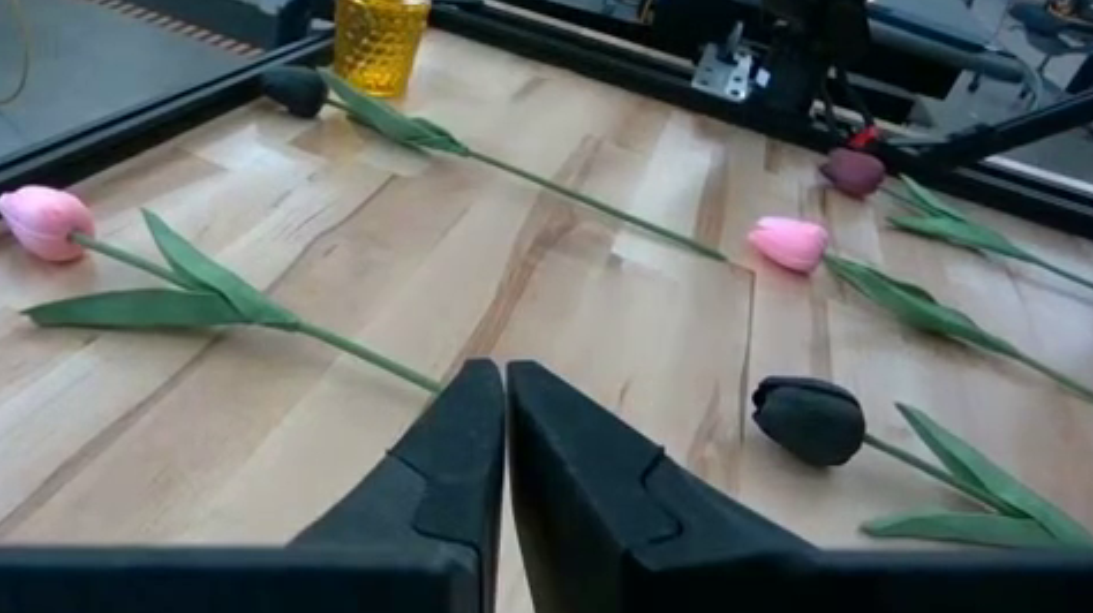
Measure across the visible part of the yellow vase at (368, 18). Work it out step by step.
Real size: about 6.4 cm
Endpoints: (338, 11), (420, 32)
Size in the image = sqrt((420 - 338)^2 + (32 - 11)^2) = 85 px
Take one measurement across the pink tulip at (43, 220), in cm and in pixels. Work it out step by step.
Real size: about 3.0 cm
Endpoints: (29, 249), (59, 189)
Size in the image = sqrt((59 - 29)^2 + (249 - 189)^2) = 67 px
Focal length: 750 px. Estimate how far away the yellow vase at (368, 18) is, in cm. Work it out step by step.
Distance = focal length * real size / size in the image = 750 * 6.4 / 85 = 56.5 cm
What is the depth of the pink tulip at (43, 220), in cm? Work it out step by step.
Distance = focal length * real size / size in the image = 750 * 3.0 / 67 = 33.6 cm
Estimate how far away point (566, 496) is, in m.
0.073
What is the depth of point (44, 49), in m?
2.712
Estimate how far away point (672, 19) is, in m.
1.058
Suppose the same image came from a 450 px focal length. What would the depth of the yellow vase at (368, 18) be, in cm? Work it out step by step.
Distance = focal length * real size / size in the image = 450 * 6.4 / 85 = 33.9 cm
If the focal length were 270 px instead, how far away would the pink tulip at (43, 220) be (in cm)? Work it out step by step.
Distance = focal length * real size / size in the image = 270 * 3.0 / 67 = 12.1 cm
